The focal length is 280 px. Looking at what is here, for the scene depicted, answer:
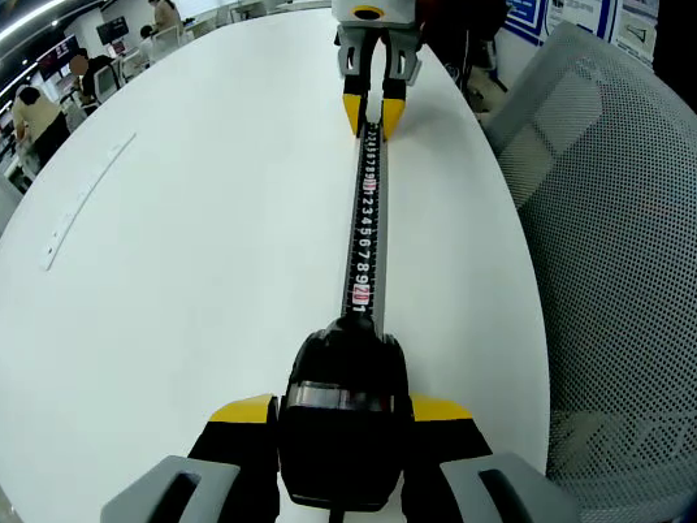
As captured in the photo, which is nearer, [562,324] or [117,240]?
[562,324]

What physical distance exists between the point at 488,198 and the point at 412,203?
7.8 centimetres

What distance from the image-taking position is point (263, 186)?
0.26 m

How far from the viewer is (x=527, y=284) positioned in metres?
0.19

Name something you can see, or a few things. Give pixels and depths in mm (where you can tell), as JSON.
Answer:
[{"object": "black tape measure case", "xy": [343, 407], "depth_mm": 78}, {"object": "blade", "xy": [364, 225], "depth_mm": 221}, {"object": "grey mesh chair", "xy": [641, 259]}]

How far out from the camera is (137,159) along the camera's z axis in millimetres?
327

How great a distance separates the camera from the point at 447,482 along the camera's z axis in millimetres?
49

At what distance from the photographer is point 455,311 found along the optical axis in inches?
7.14

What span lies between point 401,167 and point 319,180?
0.08 m

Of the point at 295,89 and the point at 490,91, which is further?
the point at 490,91

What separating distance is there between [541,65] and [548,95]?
0.04 metres

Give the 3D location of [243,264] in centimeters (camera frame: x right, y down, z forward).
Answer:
(-8.4, 0.3, 21.1)

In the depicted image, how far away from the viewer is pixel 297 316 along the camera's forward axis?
186 millimetres

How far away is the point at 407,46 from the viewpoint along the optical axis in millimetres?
212

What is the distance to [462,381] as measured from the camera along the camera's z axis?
0.16 metres

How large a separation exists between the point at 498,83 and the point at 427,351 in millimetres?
2475

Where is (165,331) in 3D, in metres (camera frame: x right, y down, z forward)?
(-0.148, 0.056, 0.183)

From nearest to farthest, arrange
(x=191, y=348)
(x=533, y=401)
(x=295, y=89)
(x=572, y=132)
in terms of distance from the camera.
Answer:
(x=533, y=401)
(x=191, y=348)
(x=572, y=132)
(x=295, y=89)
